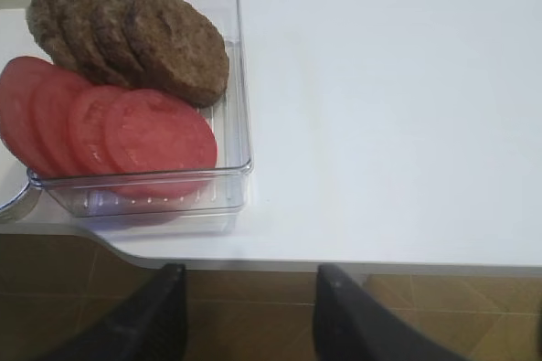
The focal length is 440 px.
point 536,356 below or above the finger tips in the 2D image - below
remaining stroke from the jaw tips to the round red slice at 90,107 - 0.189 m
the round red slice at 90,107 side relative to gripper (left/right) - left
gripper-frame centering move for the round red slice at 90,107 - left: 0.103 m and up: 0.020 m
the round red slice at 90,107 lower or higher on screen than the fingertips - higher
